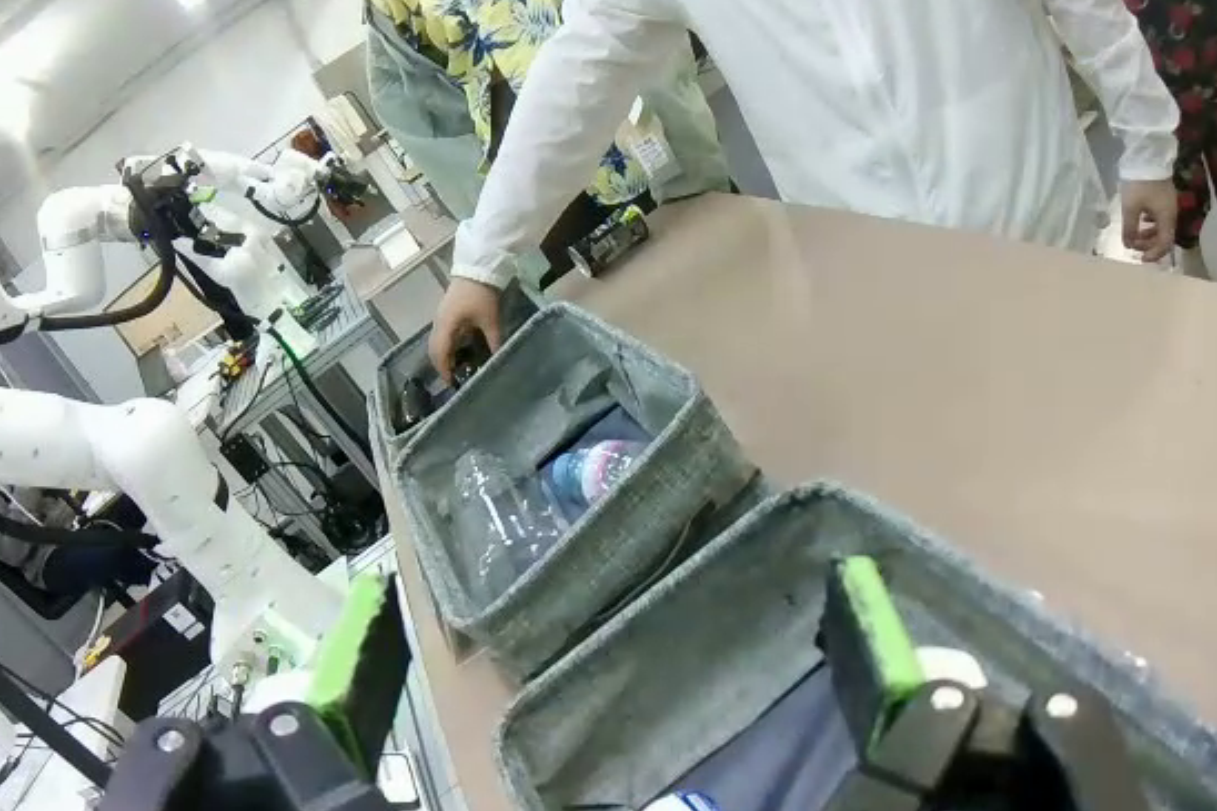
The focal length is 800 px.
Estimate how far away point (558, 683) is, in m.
0.382
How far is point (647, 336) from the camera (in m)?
0.856
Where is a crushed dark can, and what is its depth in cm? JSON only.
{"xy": [625, 229], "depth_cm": 109.8}
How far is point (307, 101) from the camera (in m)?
5.181
